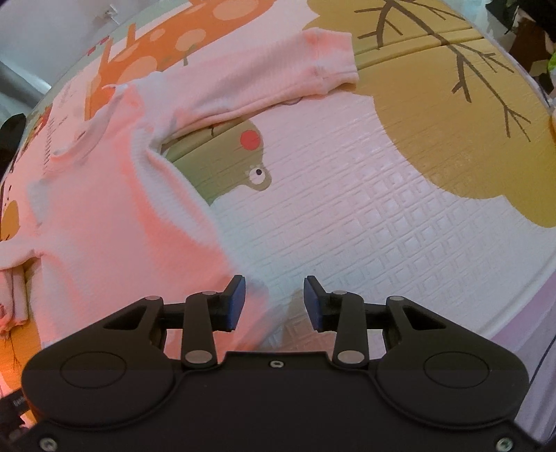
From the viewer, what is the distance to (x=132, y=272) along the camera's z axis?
221mm

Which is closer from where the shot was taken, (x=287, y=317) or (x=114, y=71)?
(x=287, y=317)

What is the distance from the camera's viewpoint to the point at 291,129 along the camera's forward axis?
22.9cm

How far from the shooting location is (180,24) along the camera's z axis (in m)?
0.320

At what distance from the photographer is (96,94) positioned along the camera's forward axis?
0.322 meters

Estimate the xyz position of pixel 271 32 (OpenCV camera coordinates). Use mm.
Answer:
(-6, -240, 270)

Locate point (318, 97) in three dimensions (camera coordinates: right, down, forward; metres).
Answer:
(0.042, -0.120, 0.233)

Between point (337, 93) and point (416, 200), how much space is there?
0.418ft

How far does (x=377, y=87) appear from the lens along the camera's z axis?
224mm

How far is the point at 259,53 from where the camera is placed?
246 mm

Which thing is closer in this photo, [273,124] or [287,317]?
[287,317]

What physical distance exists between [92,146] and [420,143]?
0.374 metres

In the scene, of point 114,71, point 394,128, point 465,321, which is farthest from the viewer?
point 114,71

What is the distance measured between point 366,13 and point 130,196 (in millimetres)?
380

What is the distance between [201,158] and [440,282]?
0.239 m

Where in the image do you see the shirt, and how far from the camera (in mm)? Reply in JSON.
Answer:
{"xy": [104, 226], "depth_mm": 241}

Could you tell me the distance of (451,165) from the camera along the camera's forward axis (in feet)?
0.636

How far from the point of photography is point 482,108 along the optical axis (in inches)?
7.83
